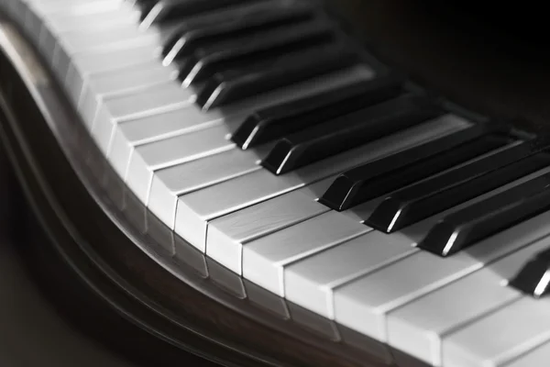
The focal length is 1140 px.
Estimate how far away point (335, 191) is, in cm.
48.8
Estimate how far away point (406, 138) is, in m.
0.531
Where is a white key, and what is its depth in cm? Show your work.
Location: (282, 184)
Edges: (175, 226), (456, 121)
Span in the image = √((456 − 175)² + (226 − 121)²) = 300 px
Actual span ≈ 13.1 cm
Depth = focal length × actual span / span in the image = 1140 × 13.1 / 300 = 49.8 cm
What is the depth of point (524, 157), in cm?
50.2
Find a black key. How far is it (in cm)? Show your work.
Location: (409, 167)
Edges: (319, 200), (504, 136)
Span in the image = √((504 − 319)² + (200 − 136)²) = 196 px
Actual span ≈ 8.6 cm
Depth = focal length × actual span / span in the image = 1140 × 8.6 / 196 = 50.0 cm
